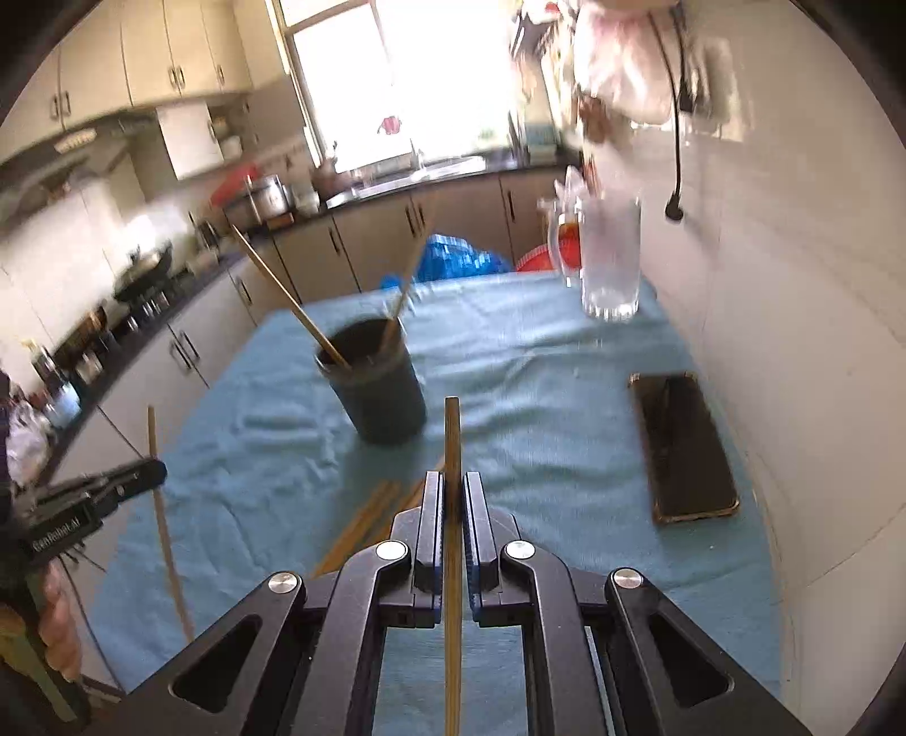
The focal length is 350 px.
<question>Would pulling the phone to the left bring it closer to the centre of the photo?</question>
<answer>Yes.</answer>
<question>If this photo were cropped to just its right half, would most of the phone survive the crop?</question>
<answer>Yes.</answer>
